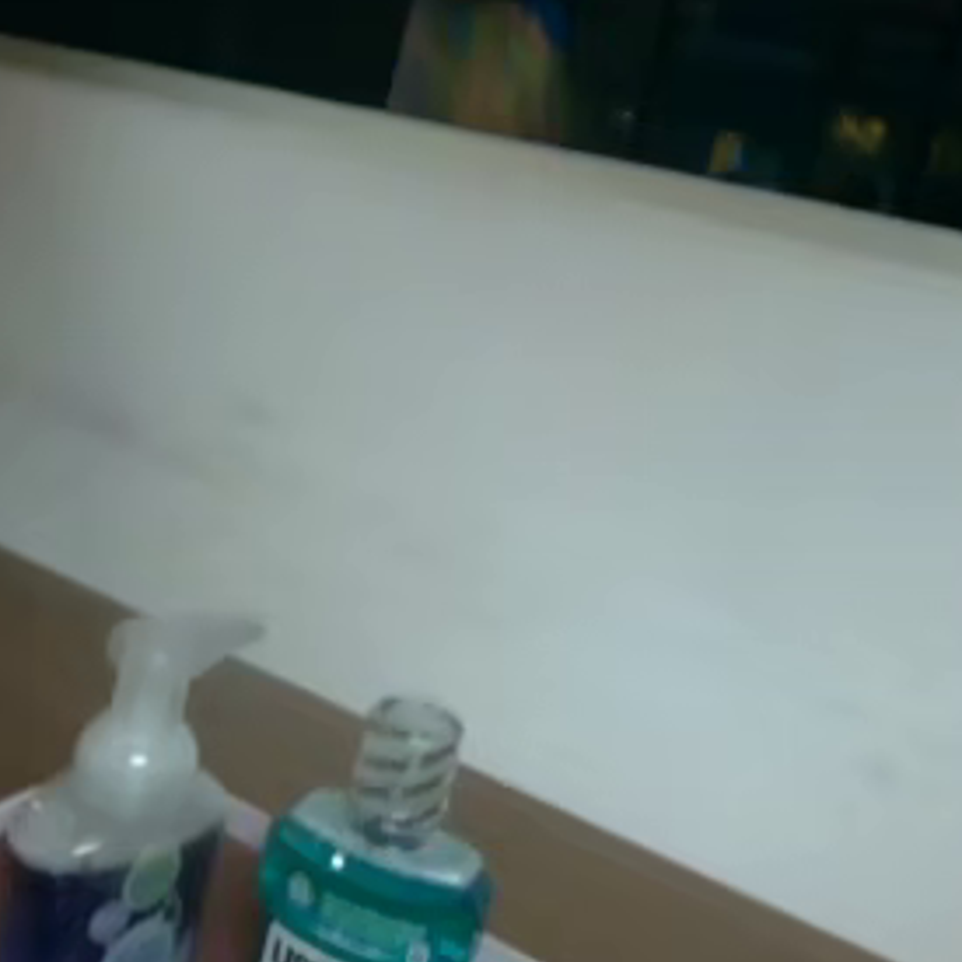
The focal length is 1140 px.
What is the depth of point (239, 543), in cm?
79.4
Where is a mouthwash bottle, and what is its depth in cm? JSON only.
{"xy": [376, 879], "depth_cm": 35.2}
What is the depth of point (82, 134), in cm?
85.5
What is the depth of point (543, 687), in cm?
69.7
